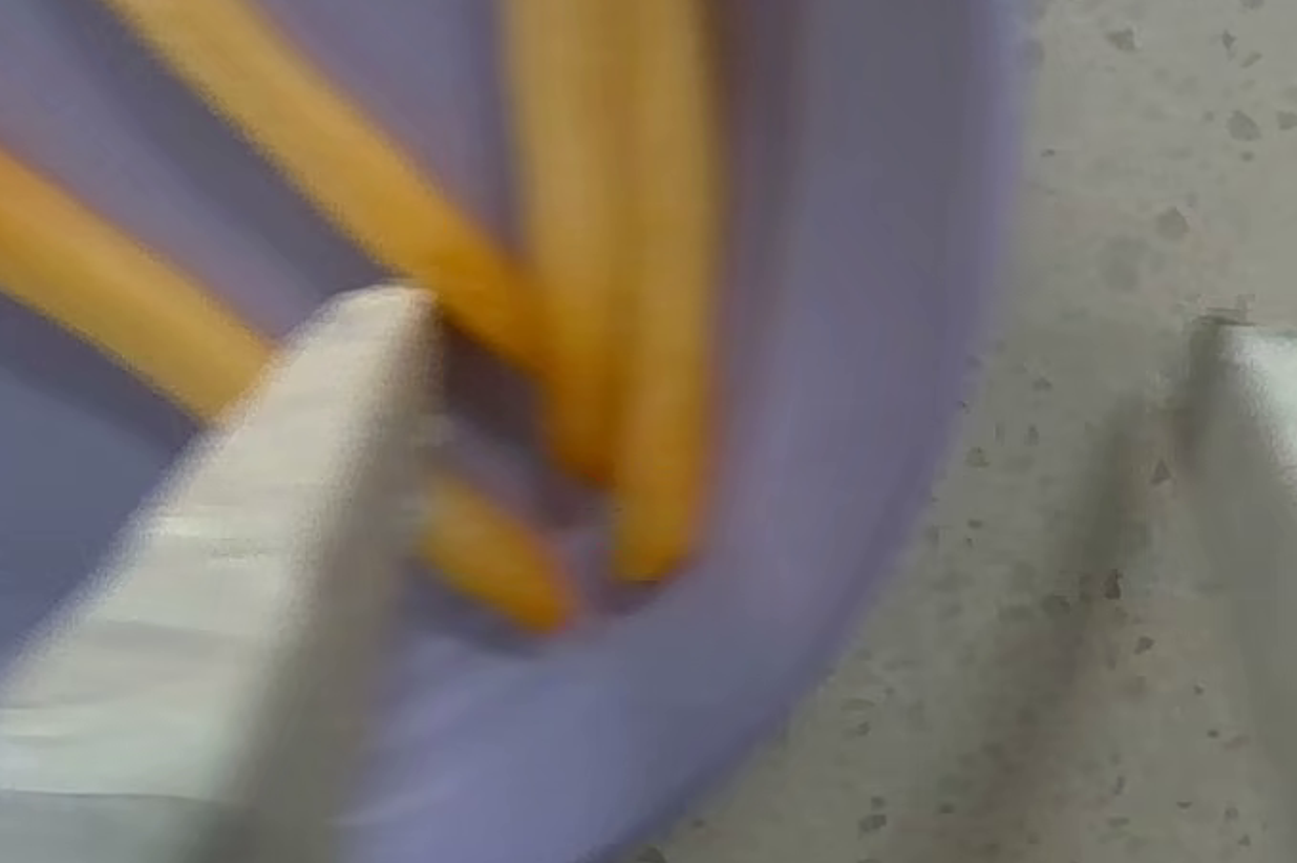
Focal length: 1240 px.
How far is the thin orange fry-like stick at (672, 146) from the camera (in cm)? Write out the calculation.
True size ≈ 1.0 cm
Endpoints: (624, 147), (720, 146)
Apparent size = √((720 - 624)² + (147 - 146)²) = 96 px
Distance from the camera = focal length × true size / apparent size = 1240 × 1.0 / 96 = 12.9 cm
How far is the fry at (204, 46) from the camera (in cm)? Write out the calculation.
True size ≈ 1.1 cm
Endpoints: (176, 72), (254, 2)
Apparent size = √((254 - 176)² + (72 - 2)²) = 105 px
Distance from the camera = focal length × true size / apparent size = 1240 × 1.1 / 105 = 13.0 cm
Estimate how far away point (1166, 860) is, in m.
0.175
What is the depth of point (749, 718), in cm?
14.4
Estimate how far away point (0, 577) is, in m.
0.158
